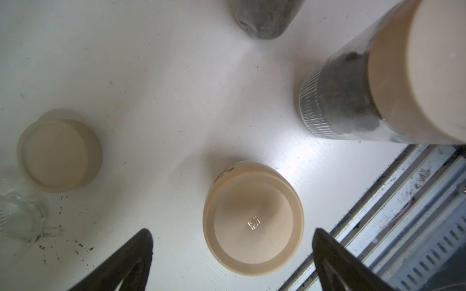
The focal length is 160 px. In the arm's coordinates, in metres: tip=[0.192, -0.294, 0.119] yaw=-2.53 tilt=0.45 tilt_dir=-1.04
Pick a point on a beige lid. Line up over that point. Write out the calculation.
Beige lid: pixel (253, 209)
Going straight down, the gripper lands at: (231, 215)
Offset right in the picture ≈ 0.017 m
Offset up in the picture ≈ 0.004 m
Picture right, in the arm's axes = (cos(yaw), sin(yaw)) = (cos(-2.53), sin(-2.53)) = (-0.819, -0.574)
Picture up, in the arm's axes = (-sin(yaw), cos(yaw)) = (0.574, -0.819)
Move = offset right × picture right + offset up × picture up = 0.017 × (-0.819, -0.574) + 0.004 × (0.574, -0.819) = (-0.012, -0.013) m
Target = tip + move = (0.192, -0.294) + (-0.012, -0.013) = (0.180, -0.307) m
Length of the move = √((-0.012)² + (-0.013)²) = 0.018 m
Lined up before moving (within 0.02 m)? 0.018 < 0.02, so yes
